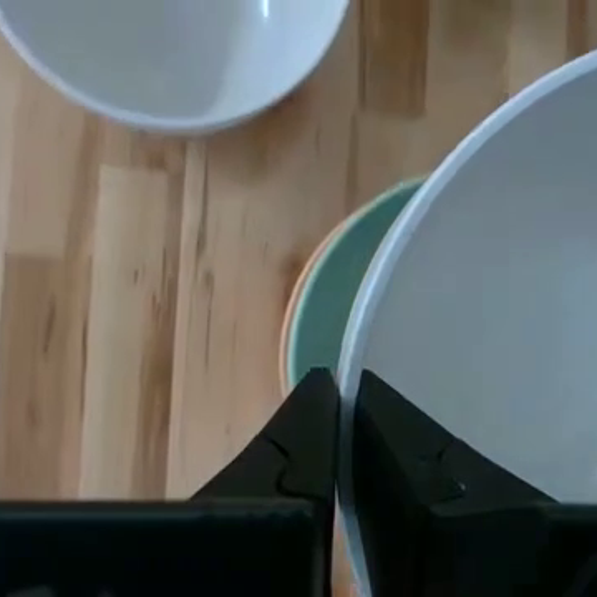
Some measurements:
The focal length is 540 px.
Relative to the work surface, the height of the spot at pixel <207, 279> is 0.0 inches.
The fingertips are 7.2 inches off the work surface.
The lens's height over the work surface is 11.4 inches.
